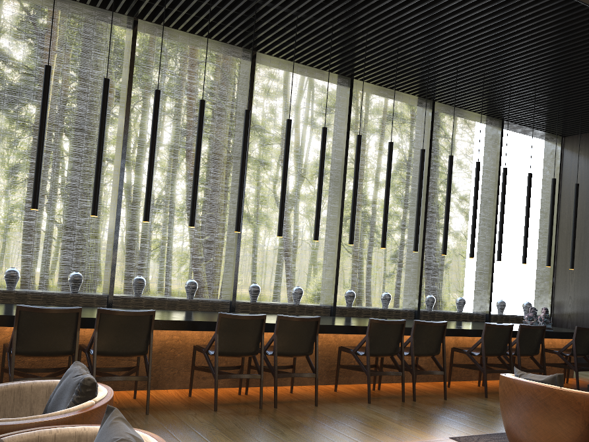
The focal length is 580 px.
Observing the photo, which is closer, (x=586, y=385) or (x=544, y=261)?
(x=586, y=385)

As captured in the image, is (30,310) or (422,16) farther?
(422,16)

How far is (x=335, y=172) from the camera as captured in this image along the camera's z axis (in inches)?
318

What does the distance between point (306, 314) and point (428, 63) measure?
3543mm

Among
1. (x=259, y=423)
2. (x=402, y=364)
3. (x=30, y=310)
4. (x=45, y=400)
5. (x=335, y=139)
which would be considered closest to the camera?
(x=45, y=400)

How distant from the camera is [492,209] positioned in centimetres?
957

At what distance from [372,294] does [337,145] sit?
7.11 ft

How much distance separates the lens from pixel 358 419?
4958mm

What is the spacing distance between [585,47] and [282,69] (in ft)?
11.6

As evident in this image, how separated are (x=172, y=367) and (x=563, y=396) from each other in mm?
3414

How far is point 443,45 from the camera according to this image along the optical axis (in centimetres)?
690

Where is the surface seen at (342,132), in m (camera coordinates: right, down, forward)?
(0.66, -1.22, 8.20)

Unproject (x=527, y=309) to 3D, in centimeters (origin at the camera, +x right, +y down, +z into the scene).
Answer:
(394, 150, 991)

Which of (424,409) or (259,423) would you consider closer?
(259,423)

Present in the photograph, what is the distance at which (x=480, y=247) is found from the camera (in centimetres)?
940

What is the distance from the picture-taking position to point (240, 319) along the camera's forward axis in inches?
198

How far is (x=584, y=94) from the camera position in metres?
8.14

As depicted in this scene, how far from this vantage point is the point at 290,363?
6.18 meters

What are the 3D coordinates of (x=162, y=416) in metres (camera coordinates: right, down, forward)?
(-1.04, 1.55, 4.54)

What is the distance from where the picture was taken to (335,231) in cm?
803

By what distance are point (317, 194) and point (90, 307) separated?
2.67m

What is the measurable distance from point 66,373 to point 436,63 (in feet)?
20.0

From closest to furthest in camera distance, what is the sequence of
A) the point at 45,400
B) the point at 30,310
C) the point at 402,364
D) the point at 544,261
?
the point at 45,400 → the point at 30,310 → the point at 402,364 → the point at 544,261
